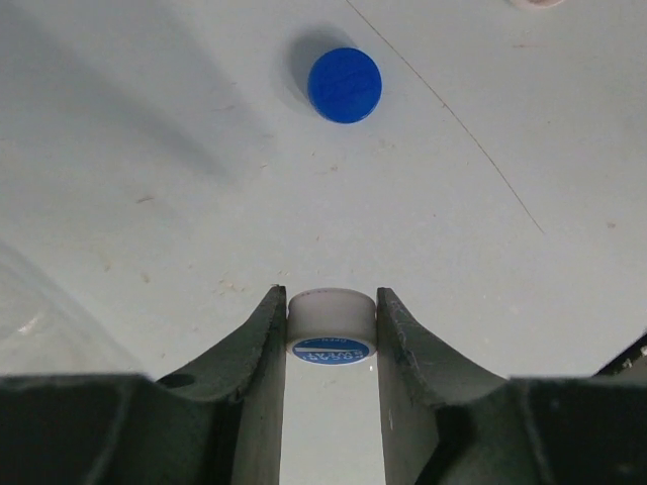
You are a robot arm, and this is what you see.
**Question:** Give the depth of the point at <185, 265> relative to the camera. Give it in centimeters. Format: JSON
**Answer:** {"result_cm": 20.5}

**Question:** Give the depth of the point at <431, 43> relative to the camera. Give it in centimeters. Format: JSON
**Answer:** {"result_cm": 18.1}

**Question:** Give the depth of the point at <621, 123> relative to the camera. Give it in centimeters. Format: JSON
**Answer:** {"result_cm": 19.8}

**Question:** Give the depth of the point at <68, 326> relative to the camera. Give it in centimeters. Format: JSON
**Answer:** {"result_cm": 21.1}

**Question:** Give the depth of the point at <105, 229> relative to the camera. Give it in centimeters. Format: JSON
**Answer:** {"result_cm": 19.7}

